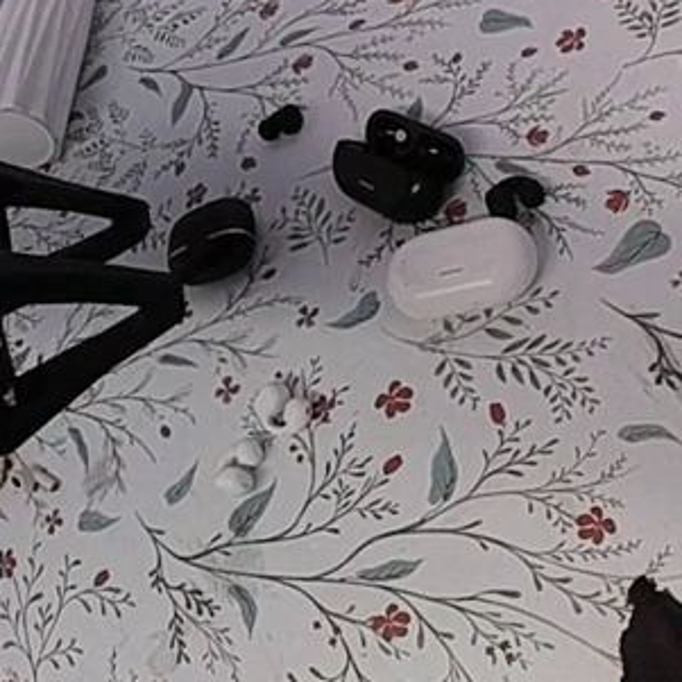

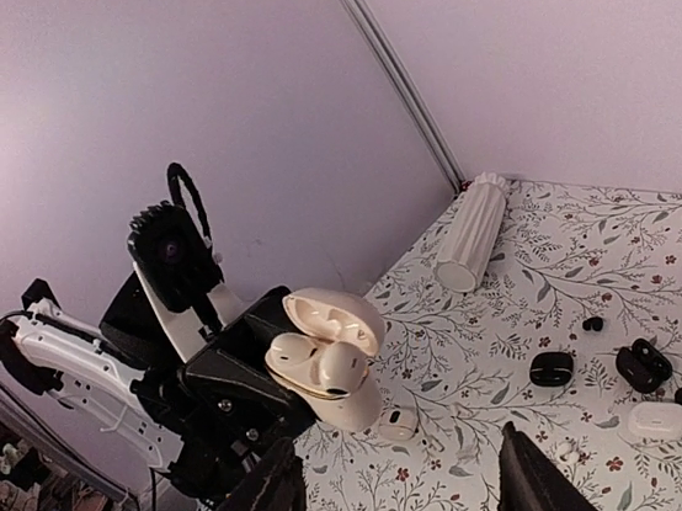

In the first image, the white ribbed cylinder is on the left.
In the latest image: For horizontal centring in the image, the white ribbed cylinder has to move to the left.
